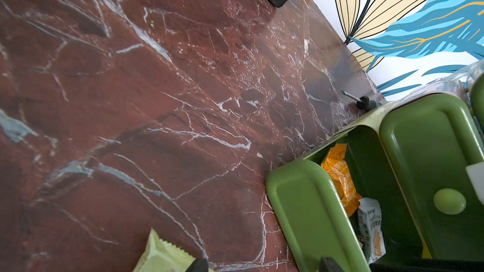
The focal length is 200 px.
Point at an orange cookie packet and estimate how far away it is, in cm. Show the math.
Location: (334, 165)
Endpoints: (331, 147), (351, 215)
Apparent size = sqrt((351 - 331)**2 + (215 - 147)**2) = 71 px
Physical size ~ 8.5 cm
Depth = focal length * physical size / apparent size = 200 * 8.5 / 71 = 23.9 cm
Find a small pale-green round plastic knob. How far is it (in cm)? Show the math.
Location: (449, 201)
Endpoints: (449, 188), (449, 214)
Apparent size = 214 - 188 = 26 px
Physical size ~ 2.6 cm
Depth = focal length * physical size / apparent size = 200 * 2.6 / 26 = 20.0 cm
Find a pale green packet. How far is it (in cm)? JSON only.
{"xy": [163, 258], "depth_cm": 11.2}
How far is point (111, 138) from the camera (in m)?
0.128
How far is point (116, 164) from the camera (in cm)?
12.6
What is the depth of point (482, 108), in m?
0.170
